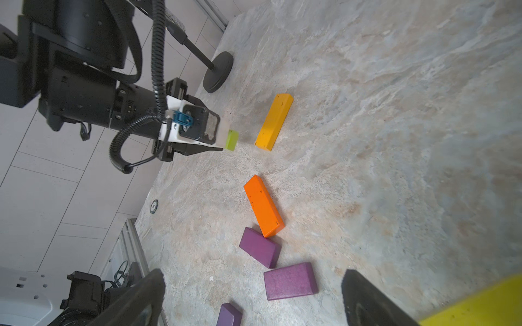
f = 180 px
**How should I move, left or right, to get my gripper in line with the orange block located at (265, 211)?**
right

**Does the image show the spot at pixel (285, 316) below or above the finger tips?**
Below.

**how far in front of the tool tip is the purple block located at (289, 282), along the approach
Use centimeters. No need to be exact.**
7

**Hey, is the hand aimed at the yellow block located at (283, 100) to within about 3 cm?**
No.

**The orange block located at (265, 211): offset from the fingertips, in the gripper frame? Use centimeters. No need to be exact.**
right: 2, down: 7, forward: 15

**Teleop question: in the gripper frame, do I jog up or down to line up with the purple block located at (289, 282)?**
down

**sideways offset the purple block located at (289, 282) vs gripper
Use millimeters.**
right: 40

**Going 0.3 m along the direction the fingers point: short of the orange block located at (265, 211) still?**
No.

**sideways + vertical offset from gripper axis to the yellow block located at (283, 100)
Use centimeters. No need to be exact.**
right: 5, up: 5

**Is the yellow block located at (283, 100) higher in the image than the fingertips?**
Yes.

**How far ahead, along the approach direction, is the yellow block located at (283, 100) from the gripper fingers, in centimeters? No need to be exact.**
26

